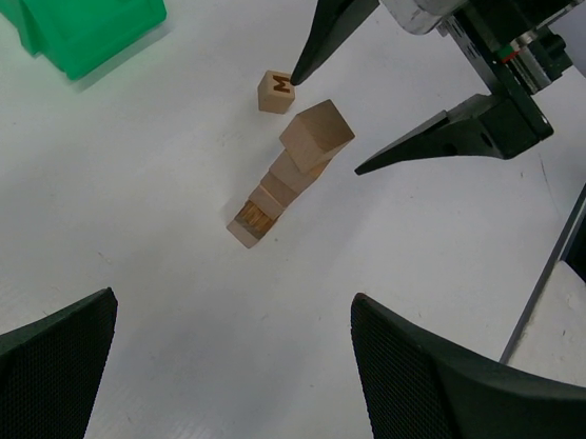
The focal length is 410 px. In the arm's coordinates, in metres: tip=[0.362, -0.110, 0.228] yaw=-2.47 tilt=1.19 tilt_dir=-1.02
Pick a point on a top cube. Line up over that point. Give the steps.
Top cube: at (317, 134)
Where the gripper would land: (166, 341)
Error right in the picture ≈ 0.066 m
Error up in the picture ≈ 0.115 m
Picture right, in the arm's axes = (cos(yaw), sin(yaw)) = (cos(-2.47), sin(-2.47)) = (-0.783, -0.622)
Picture up, in the arm's axes = (-sin(yaw), cos(yaw)) = (0.622, -0.783)
Move = error right × picture right + error up × picture up = 0.066 × (-0.783, -0.622) + 0.115 × (0.622, -0.783) = (0.020, -0.131) m
New position = tip + move = (0.362, -0.110) + (0.020, -0.131) = (0.382, -0.241) m
Length of the move = √(0.020² + (-0.131)²) = 0.133 m
Lined up before moving (within 0.02 m)? 0.133 ≥ 0.02, so no
